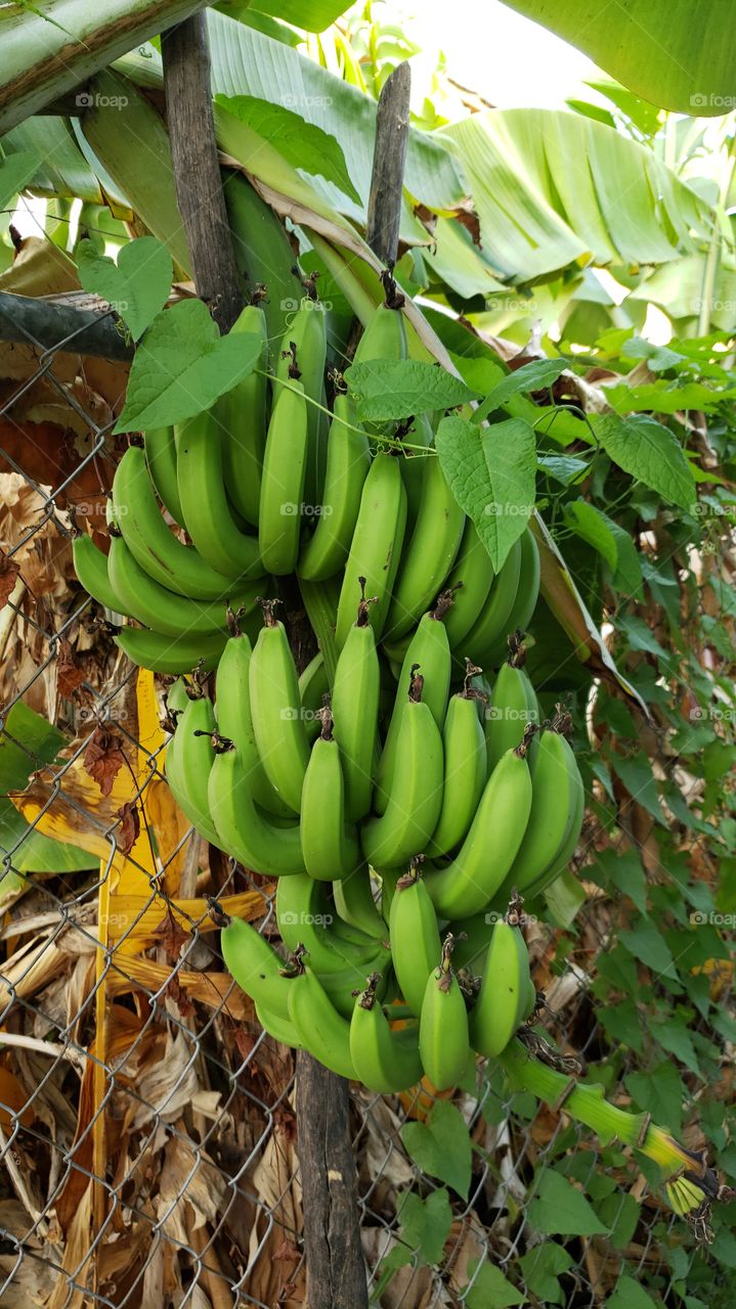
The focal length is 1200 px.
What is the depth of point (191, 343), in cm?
84.6
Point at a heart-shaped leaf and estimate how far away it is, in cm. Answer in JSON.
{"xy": [183, 367], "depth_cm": 83.4}
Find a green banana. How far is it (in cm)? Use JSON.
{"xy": [356, 711], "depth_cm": 85.5}
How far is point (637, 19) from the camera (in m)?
1.068
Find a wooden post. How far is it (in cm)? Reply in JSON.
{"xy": [201, 168], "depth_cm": 93.3}
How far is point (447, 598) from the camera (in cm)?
86.4
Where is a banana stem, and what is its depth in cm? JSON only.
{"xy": [594, 1109], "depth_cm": 83.0}
